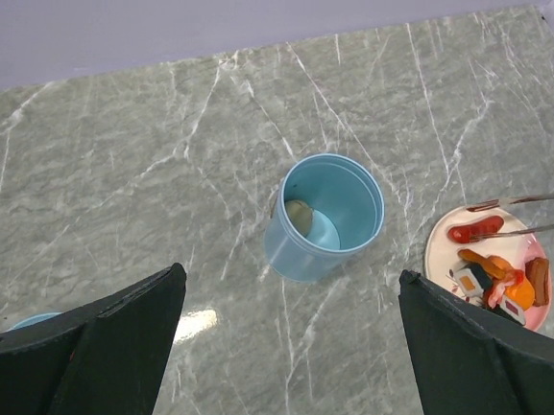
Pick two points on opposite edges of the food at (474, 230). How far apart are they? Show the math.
True size ≈ 8.6 cm
Edges: (449, 238), (503, 223)
Apparent size = √((503 − 449)² + (238 − 223)²) = 56 px
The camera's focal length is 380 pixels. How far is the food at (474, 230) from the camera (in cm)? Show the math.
Distance = focal length × true size ÷ apparent size = 380 × 8.6 ÷ 56 = 58.4 cm
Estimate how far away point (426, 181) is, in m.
0.59
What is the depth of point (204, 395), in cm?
43.3
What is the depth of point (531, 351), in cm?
7.1
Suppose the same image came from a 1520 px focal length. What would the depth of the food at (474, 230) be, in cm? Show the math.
Distance = focal length × true size ÷ apparent size = 1520 × 8.6 ÷ 56 = 233.4 cm
